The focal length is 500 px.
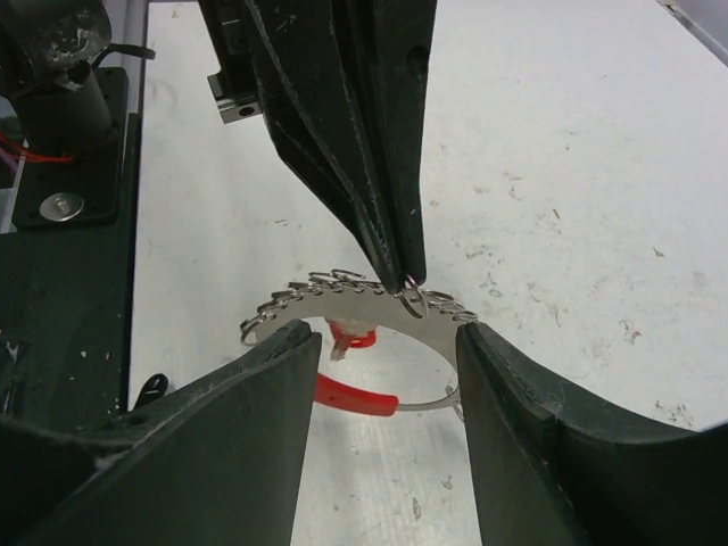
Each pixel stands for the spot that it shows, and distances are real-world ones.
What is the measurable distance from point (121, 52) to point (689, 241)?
549 mm

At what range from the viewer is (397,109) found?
149 mm

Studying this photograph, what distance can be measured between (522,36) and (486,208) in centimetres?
31.9

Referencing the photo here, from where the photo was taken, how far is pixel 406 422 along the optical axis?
31.1 centimetres

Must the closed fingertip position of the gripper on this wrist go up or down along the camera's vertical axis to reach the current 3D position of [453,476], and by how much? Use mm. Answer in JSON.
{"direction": "down", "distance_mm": 104}

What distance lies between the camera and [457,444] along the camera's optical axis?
30.4cm

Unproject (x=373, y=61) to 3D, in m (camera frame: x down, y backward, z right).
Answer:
(-0.060, -0.140, 0.003)

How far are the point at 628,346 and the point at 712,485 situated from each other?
14.32 inches

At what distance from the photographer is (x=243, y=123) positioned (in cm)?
47.1

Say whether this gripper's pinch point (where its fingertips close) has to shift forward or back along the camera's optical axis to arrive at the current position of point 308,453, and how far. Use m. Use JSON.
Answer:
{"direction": "forward", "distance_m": 0.148}

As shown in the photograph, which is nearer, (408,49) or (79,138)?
(408,49)

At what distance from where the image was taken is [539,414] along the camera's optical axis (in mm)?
73

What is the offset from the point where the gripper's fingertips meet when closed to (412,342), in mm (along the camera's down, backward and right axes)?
(31, -195, 28)

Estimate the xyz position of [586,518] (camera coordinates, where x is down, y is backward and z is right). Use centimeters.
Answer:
(2.9, -5.7, 2.6)

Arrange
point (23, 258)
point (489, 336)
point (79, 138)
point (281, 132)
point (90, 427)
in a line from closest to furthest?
point (489, 336) → point (281, 132) → point (90, 427) → point (23, 258) → point (79, 138)

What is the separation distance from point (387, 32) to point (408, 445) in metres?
0.241

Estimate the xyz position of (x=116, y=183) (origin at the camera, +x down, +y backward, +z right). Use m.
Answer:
(-0.071, -0.405, -0.196)

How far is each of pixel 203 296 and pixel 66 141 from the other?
0.179 metres

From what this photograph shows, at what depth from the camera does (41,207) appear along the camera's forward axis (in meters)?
0.385

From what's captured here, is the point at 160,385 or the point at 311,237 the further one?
the point at 311,237

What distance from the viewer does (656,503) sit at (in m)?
0.042

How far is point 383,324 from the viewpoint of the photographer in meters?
0.190

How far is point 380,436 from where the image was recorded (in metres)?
0.305

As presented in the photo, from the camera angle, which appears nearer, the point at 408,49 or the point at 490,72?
the point at 408,49

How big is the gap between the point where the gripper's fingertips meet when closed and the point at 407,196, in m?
0.046

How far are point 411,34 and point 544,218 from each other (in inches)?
12.71

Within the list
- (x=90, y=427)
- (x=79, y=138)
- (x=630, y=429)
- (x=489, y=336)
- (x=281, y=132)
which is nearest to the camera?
(x=630, y=429)
